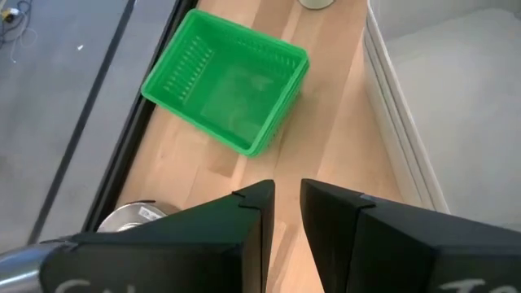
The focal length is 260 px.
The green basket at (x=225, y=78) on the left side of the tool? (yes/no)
yes
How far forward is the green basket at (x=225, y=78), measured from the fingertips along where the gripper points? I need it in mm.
around 278 millimeters
